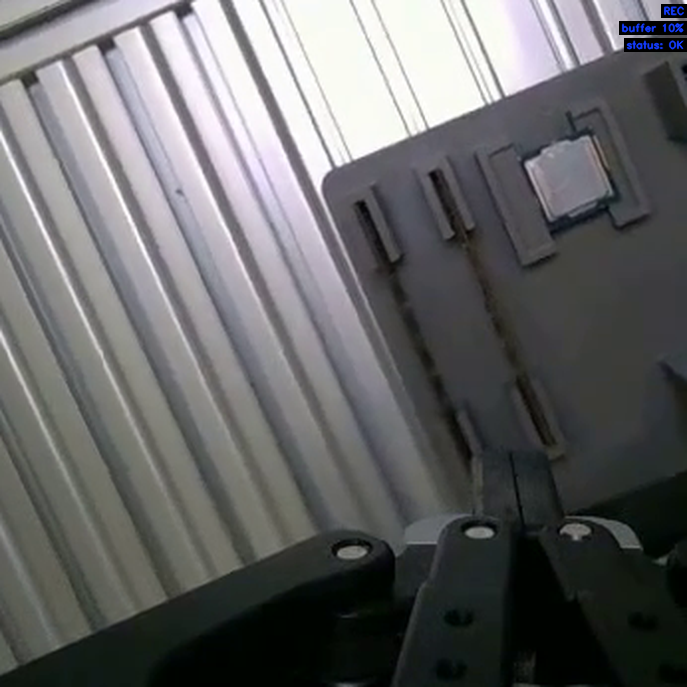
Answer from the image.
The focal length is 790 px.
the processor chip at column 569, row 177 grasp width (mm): 32
